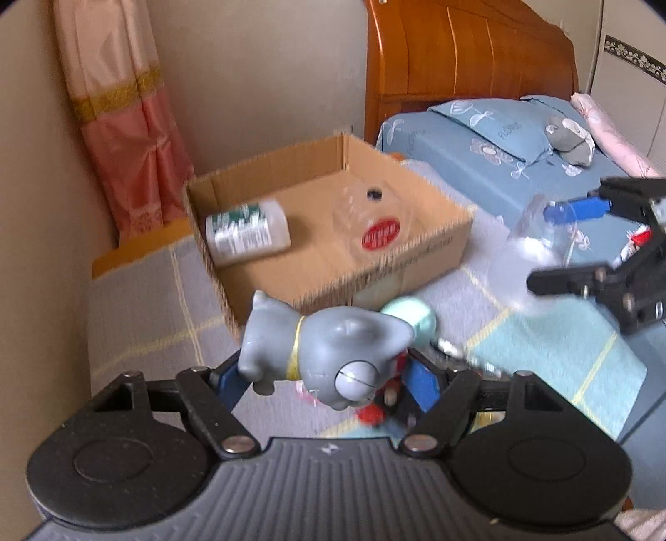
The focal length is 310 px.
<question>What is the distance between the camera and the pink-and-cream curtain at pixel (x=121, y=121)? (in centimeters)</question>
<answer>47.8 cm</answer>
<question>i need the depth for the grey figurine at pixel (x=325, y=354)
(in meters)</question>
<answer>0.108 m</answer>
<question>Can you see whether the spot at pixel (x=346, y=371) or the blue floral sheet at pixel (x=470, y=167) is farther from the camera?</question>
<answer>the blue floral sheet at pixel (x=470, y=167)</answer>
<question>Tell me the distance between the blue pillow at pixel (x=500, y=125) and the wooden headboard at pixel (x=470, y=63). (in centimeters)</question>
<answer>39.5 cm</answer>
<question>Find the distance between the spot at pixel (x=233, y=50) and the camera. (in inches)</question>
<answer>29.2 in</answer>
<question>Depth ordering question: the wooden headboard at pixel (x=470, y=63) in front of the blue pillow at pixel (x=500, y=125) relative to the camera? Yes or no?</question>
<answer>no</answer>
